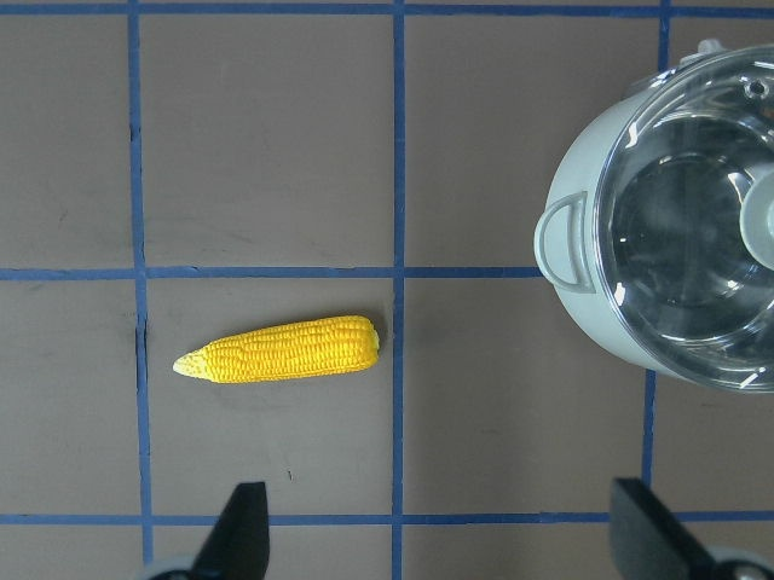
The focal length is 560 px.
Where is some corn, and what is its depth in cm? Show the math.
Location: (334, 344)
Edges: (173, 365), (378, 340)
Size in the image = √((378 - 173)² + (365 - 340)²) = 207 px
True size ≈ 18.6 cm
Depth = focal length × true size / size in the image = 560 × 18.6 / 207 = 50.3 cm
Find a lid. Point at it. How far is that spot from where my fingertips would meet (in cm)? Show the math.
Where the fingertips would meet: pixel (433, 492), depth ≈ 16.0 cm
Lid: pixel (683, 210), depth ≈ 47.6 cm
Forward = object depth - fingertip depth = 47.6 - 16.0 = 31.6 cm
Right of the fingertips ≈ 23.7 cm
Down from the fingertips ≈ -12.5 cm
Straight-line distance = √(forward² + right² + down²) = √(31.6² + 23.7² + (-12.5)²) = 41.4 cm
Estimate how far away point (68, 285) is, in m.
0.52
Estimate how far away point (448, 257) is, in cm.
51.9
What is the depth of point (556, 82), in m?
0.51
